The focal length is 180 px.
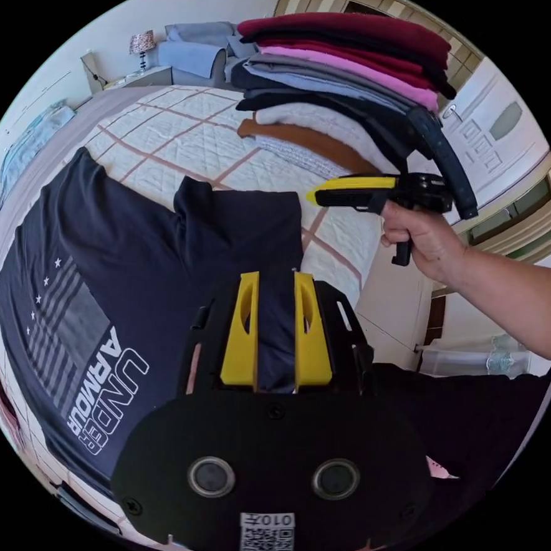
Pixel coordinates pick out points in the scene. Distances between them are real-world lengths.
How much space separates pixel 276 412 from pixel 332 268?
34.1cm

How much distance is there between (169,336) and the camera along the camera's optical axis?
257mm

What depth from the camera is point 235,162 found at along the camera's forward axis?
385 millimetres

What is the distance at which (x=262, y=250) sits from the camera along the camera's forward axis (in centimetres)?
33.0

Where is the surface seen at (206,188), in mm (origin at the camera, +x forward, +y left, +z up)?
(329, 146, 186)

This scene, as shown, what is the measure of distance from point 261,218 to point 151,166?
349mm

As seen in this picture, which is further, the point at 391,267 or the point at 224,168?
the point at 391,267

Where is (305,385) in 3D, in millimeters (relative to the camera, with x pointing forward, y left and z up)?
(60, -12, -43)

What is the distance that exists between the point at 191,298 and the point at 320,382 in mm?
277

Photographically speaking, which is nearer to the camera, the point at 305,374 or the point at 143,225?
the point at 305,374

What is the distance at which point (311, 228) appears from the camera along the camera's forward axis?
1.228 feet

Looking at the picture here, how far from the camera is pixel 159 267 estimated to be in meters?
0.283

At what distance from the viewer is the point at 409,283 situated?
128.7 cm

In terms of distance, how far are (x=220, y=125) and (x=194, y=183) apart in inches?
11.61

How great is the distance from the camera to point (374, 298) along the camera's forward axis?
1.150m

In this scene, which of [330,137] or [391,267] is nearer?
[330,137]

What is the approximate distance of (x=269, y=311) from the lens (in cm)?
29.6
